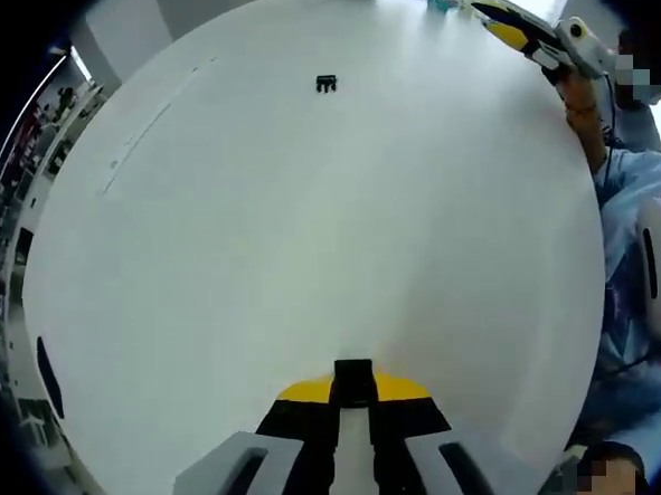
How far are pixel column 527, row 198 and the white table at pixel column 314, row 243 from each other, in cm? 17.9 centimetres
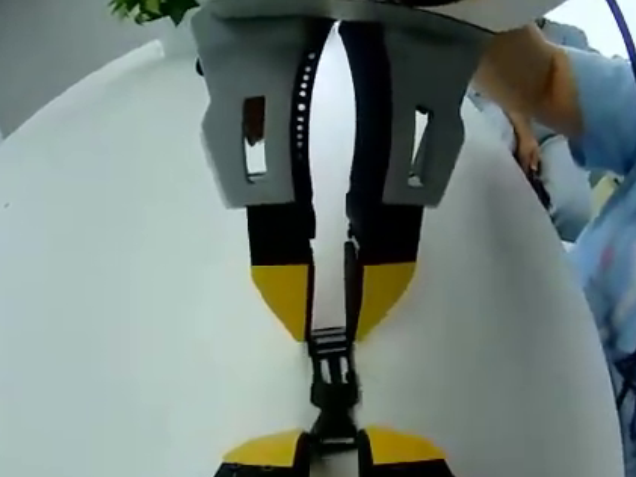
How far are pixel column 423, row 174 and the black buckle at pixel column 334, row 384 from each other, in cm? 8.7 centimetres
